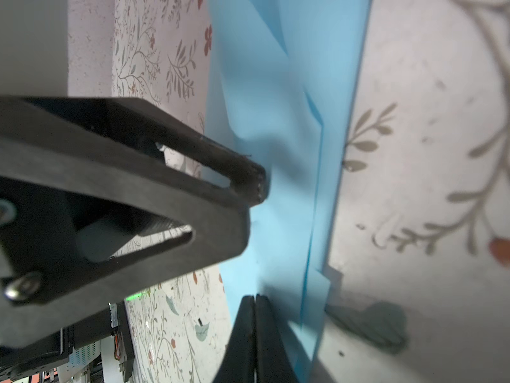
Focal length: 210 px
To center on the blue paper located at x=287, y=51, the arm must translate right.
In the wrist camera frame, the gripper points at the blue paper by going up.
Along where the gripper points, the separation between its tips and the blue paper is 1.2 inches.
